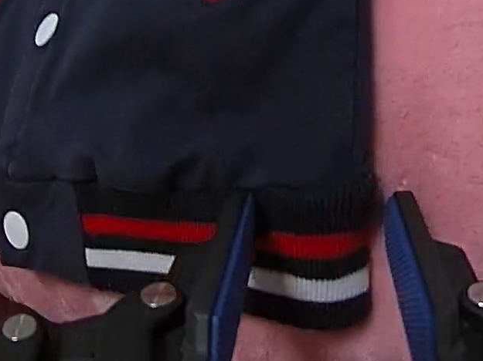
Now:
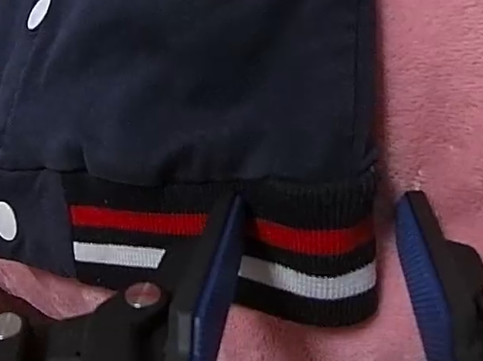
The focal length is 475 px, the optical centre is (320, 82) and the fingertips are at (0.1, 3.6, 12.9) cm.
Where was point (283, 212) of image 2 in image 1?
[287, 219]
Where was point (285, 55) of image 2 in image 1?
[289, 73]
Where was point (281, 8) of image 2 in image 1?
[285, 31]
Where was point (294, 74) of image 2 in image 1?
[296, 90]
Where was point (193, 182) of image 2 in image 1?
[197, 190]
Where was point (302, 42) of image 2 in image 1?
[305, 61]
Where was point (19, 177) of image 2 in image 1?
[31, 187]
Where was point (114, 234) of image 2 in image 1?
[124, 240]
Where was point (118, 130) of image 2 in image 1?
[128, 143]
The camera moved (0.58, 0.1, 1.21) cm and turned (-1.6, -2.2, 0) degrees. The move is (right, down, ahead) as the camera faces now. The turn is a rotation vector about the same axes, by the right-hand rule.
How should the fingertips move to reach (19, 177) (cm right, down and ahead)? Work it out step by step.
In image 1: (31, 187)
Lens distortion: too large to triangulate
Estimated depth ≈ 15.4 cm
Right of the camera ≈ -11.6 cm
Down from the camera ≈ 3.7 cm
From the fingertips = (right, down, depth) - fingertips = (-11.6, 3.7, 15.4) - (0.1, 3.6, 12.9) = (-11.7, 0.1, 2.5) cm
Would closing now pinch that exact spot? no
